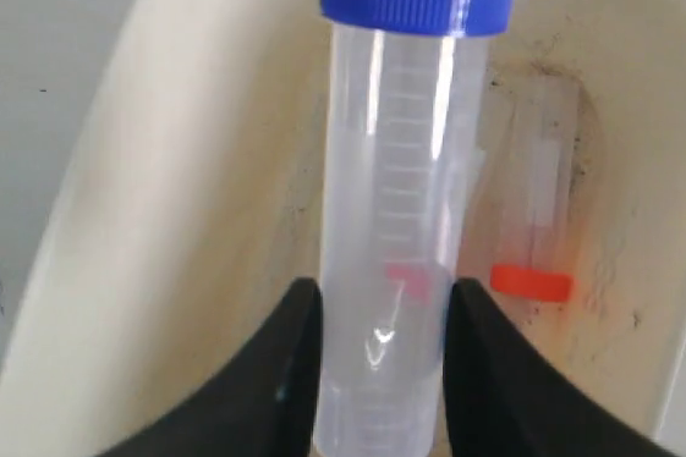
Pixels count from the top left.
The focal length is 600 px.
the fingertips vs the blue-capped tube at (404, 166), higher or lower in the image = lower
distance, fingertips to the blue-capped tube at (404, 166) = 3 cm
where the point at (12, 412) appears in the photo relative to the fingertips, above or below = below
